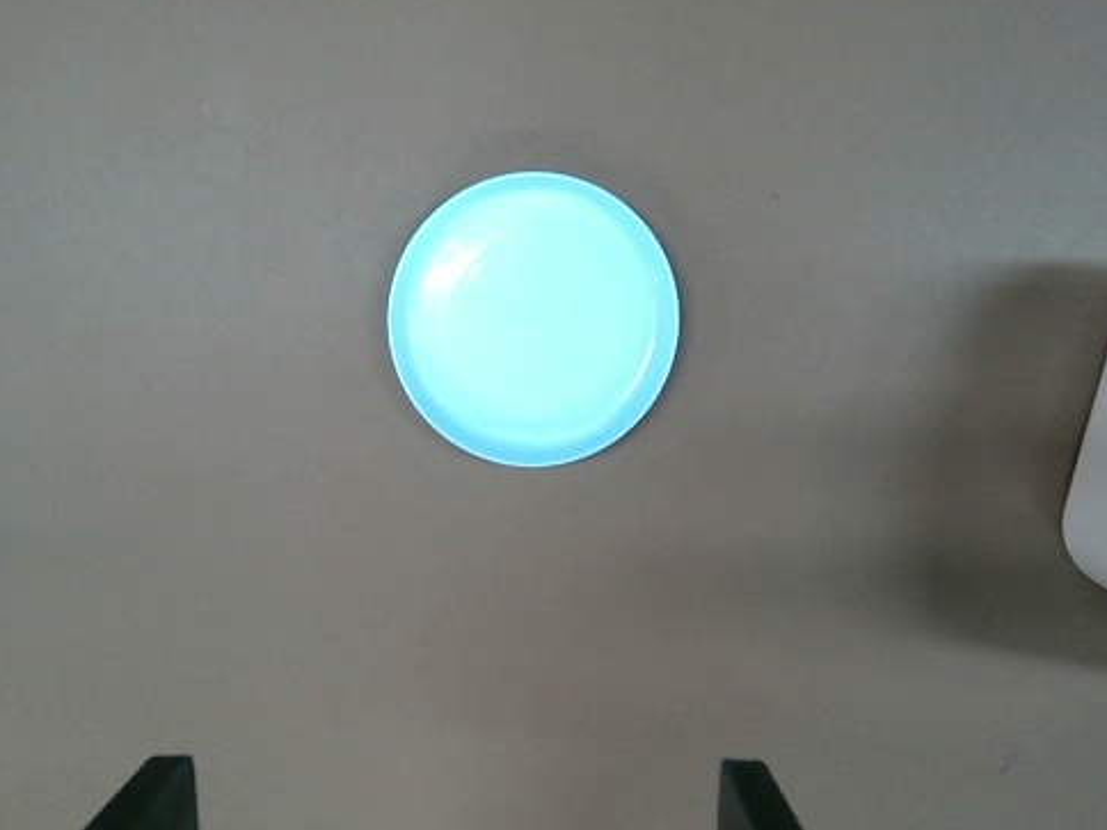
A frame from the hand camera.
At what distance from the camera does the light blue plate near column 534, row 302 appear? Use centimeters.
about 57.4 cm
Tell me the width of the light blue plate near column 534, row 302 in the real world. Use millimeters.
about 184 mm
